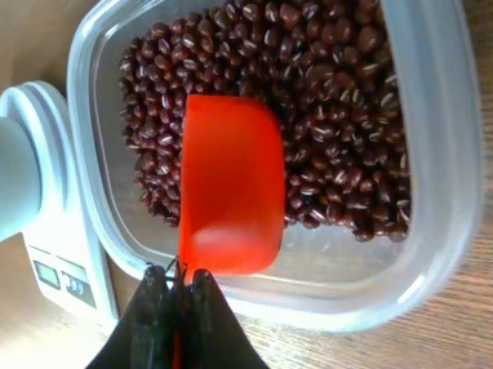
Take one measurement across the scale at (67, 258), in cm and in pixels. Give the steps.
True span ≈ 21.4 cm
Opposite edges: (23, 86), (82, 316)
Span in the image = √((82 − 23)² + (316 − 86)²) = 237 px
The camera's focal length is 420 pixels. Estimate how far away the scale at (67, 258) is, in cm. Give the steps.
Distance from the camera = focal length × true span / span in the image = 420 × 21.4 / 237 = 37.9 cm
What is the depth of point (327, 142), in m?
0.134
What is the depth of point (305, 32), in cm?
13.4
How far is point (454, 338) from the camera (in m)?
0.153
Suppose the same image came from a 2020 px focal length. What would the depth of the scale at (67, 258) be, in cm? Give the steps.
Distance from the camera = focal length × true span / span in the image = 2020 × 21.4 / 237 = 182.4 cm
